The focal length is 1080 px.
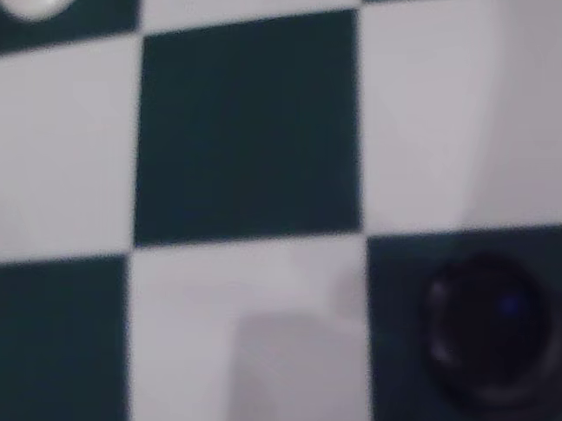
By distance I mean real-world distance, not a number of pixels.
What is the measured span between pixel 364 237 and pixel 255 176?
20 mm

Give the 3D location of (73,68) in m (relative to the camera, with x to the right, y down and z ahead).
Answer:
(-0.036, -0.025, 0.179)

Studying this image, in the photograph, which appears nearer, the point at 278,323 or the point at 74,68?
the point at 278,323

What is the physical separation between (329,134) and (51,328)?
54mm

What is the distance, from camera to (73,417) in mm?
162

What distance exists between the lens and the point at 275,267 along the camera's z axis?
0.159 meters

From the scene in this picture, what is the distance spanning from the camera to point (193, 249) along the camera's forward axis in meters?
0.163

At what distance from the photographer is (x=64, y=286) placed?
6.62 inches

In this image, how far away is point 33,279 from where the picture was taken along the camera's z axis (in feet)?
0.559

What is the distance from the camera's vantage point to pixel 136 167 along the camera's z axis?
17.0 centimetres

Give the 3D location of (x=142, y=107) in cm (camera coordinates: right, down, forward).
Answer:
(-2.3, -1.7, 17.3)

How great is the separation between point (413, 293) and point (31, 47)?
0.082 meters

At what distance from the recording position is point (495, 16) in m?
0.159

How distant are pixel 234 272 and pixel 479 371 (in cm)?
5.6

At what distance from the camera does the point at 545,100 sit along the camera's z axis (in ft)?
0.504

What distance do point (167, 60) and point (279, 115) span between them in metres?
0.023

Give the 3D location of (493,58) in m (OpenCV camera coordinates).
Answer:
(0.031, -0.023, 0.158)

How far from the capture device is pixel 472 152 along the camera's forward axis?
155 mm
